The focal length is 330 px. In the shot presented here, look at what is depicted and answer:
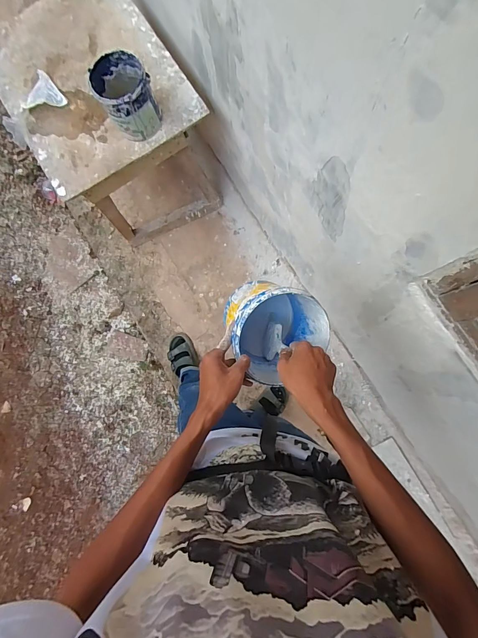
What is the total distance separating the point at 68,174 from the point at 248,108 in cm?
59.6

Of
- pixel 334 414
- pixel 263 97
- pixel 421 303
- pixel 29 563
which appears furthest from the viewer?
pixel 29 563

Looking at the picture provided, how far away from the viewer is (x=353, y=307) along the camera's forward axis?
3.370 feet

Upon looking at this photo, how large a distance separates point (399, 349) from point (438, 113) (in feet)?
2.079

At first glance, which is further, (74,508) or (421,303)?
(74,508)

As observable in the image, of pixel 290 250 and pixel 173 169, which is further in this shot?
pixel 173 169

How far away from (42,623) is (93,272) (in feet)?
5.211

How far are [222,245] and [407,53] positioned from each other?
45.81 inches

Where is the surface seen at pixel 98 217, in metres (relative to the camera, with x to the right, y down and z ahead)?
(-0.690, -0.499, 1.604)

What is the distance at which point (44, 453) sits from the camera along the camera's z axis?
1546 mm

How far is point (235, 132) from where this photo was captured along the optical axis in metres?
1.107

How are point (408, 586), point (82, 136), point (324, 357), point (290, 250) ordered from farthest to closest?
point (290, 250)
point (82, 136)
point (324, 357)
point (408, 586)

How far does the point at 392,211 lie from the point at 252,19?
47.4 cm

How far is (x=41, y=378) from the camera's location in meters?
1.594

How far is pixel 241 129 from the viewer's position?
1.044 metres

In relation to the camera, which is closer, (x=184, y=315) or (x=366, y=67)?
(x=366, y=67)

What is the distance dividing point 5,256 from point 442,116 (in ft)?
6.445

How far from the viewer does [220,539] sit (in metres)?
0.305

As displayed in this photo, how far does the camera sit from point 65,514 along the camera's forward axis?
4.958 feet

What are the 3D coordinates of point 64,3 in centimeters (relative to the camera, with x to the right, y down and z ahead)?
(-60.3, -108.6, 112.7)

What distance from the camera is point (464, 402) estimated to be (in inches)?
29.12

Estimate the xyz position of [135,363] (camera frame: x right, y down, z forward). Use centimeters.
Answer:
(-49.8, 21.3, 156.6)

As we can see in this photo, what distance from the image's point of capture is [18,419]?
1.587 meters
